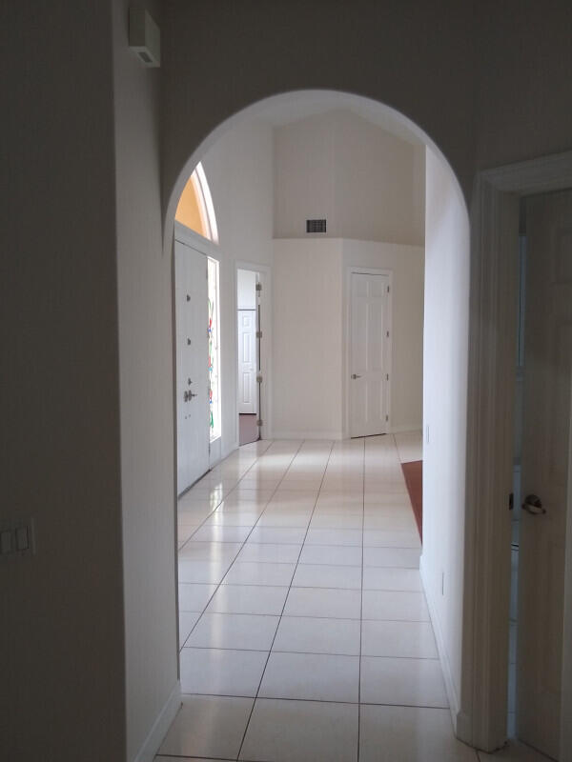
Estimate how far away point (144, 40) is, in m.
2.303
